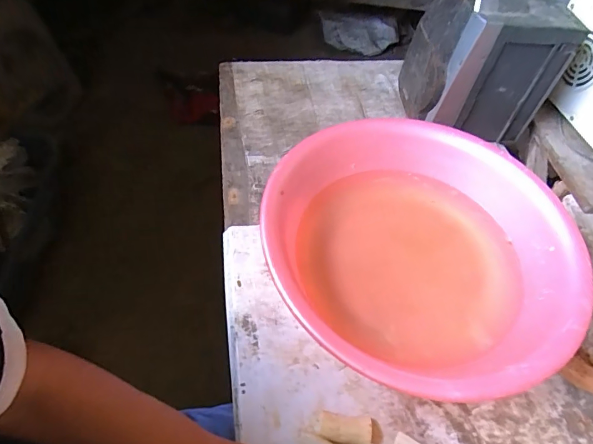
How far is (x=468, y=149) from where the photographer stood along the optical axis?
2.131 feet

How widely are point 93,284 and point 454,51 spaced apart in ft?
3.613

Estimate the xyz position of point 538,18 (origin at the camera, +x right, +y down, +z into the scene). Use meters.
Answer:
(0.382, -0.322, 0.651)

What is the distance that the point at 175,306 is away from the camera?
125.3 centimetres

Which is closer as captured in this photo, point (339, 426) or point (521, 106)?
point (339, 426)

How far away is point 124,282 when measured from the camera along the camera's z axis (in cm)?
122.8

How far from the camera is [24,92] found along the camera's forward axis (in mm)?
1354

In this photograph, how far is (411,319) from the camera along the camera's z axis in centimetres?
57.9

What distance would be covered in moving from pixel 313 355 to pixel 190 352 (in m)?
0.783

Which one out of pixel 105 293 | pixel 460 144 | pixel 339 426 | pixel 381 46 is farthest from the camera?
pixel 381 46

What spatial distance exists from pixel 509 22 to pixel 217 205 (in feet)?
3.032

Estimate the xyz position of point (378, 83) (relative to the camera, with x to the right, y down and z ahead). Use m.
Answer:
(0.182, -0.309, 0.916)

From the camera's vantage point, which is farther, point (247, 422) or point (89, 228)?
point (89, 228)

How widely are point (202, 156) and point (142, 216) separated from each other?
36.0 centimetres

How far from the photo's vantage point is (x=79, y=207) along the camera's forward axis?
123.1 centimetres

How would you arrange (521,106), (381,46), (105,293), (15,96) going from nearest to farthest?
1. (521,106)
2. (105,293)
3. (15,96)
4. (381,46)

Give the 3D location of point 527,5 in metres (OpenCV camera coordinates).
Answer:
(0.379, -0.355, 0.674)

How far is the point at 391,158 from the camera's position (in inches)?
26.99

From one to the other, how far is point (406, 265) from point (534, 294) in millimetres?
169

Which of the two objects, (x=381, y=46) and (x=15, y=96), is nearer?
(x=15, y=96)

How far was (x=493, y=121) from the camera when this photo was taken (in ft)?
2.564

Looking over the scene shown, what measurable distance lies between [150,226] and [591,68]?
1170mm

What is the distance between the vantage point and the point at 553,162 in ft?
2.567
